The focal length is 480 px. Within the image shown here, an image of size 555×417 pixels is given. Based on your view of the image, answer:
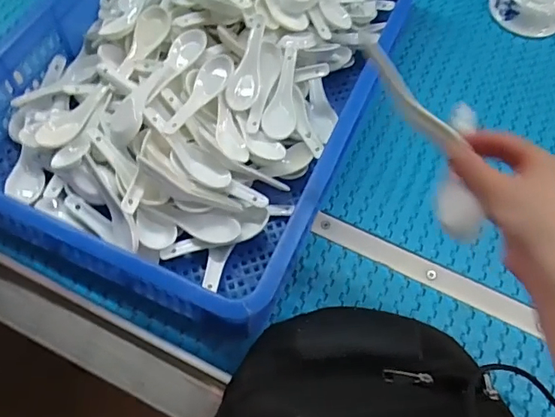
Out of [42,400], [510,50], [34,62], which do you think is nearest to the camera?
[34,62]

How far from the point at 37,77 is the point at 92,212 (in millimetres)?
212

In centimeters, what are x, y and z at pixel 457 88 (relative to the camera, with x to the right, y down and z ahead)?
(25.5, -17.0, 68.5)

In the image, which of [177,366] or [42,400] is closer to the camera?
[177,366]

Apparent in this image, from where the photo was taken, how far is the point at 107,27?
2.009 ft

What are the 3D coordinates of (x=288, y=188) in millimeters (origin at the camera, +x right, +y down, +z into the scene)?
(13, -23, 569)

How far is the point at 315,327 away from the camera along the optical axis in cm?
47.5

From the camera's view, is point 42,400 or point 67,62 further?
point 42,400

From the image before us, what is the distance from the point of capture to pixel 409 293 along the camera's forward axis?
1.790 feet

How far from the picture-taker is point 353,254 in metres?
0.566

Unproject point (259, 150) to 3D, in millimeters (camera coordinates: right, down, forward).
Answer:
(-20, -66, 556)

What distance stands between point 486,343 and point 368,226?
0.180 m

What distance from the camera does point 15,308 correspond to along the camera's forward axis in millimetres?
509

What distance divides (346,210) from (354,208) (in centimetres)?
1.1

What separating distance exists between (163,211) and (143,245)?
4.5 centimetres

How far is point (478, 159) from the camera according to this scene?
1.194 ft

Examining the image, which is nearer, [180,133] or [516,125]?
[180,133]

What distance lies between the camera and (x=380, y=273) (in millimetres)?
555

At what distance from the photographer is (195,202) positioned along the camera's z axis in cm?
53.4

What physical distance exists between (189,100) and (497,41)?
0.474 metres

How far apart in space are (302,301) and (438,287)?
15.9cm

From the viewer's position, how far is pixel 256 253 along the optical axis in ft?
1.812

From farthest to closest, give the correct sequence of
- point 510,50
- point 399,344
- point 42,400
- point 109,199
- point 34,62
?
1. point 42,400
2. point 510,50
3. point 34,62
4. point 109,199
5. point 399,344
